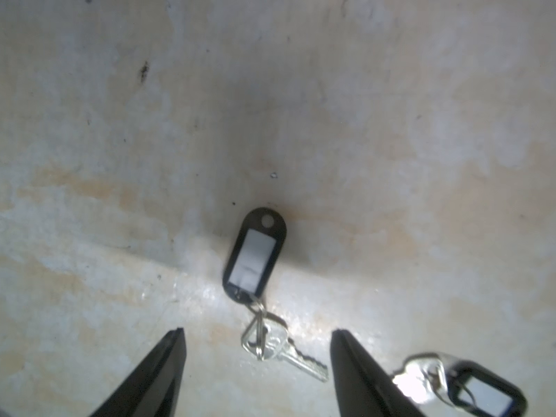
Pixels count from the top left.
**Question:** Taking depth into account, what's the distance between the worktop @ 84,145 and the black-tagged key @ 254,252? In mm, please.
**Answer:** roughly 95 mm

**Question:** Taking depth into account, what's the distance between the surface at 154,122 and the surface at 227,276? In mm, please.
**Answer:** roughly 78 mm

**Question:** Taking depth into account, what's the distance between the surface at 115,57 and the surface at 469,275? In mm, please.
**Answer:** roughly 195 mm

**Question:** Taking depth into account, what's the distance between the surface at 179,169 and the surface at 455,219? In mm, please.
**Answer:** roughly 135 mm

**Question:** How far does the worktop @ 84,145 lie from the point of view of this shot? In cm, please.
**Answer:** I'd say 10.6 cm.

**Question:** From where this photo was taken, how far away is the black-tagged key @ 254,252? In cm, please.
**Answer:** Looks like 11.6 cm.

